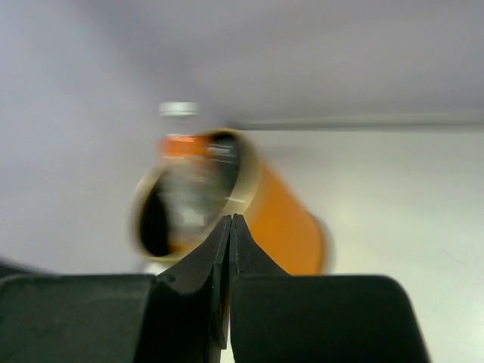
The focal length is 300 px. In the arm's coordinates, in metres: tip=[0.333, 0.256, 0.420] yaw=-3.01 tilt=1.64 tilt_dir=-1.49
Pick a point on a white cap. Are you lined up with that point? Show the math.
White cap: pixel (175, 113)
Where the gripper would land, going straight down: below the picture
Offset right in the picture: about -0.123 m
Offset up in the picture: about 0.259 m
Picture right, in the arm's axes = (cos(yaw), sin(yaw)) = (cos(-3.01), sin(-3.01)) = (-0.991, -0.131)
Picture up, in the arm's axes = (-sin(yaw), cos(yaw)) = (0.131, -0.991)
Move = offset right * picture right + offset up * picture up = -0.123 * (-0.991, -0.131) + 0.259 * (0.131, -0.991) = (0.156, -0.241) m
Goal = tip + move = (0.333, 0.256) + (0.156, -0.241) = (0.489, 0.015) m
Length of the move = sqrt(0.156^2 + (-0.241)^2) = 0.287 m
Lined up (within 0.02 m)? 0.287 >= 0.02, so no
